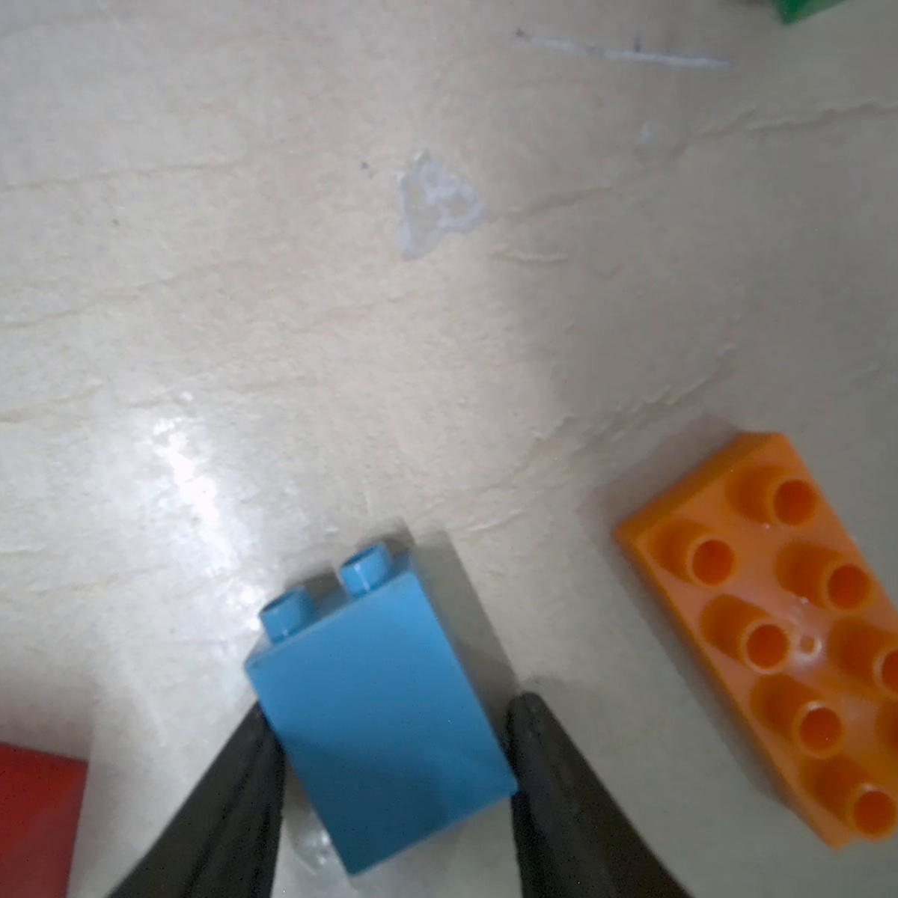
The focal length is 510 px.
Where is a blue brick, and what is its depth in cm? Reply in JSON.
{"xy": [358, 678], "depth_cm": 8.2}
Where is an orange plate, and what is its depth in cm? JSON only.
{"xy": [747, 556], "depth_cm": 8.9}
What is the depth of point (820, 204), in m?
0.096
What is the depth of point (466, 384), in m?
0.097
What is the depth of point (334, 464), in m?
0.097
